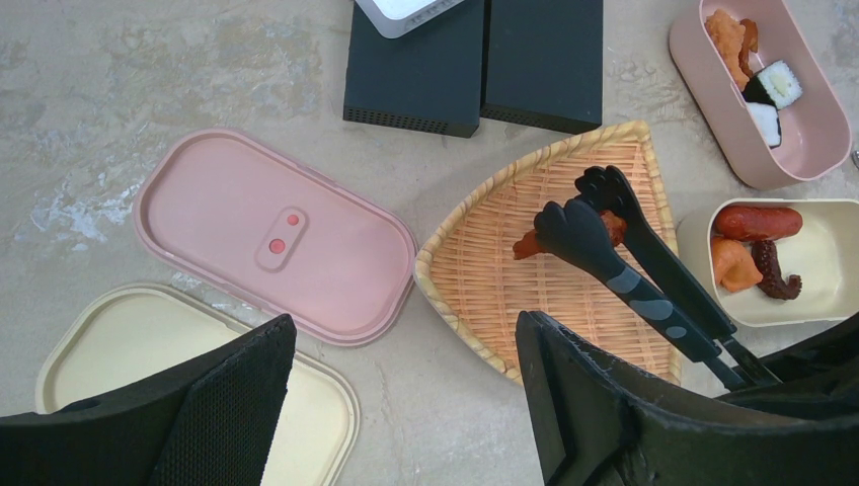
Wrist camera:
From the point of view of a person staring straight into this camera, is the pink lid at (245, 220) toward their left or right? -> Right
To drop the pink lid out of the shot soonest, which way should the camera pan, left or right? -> Right
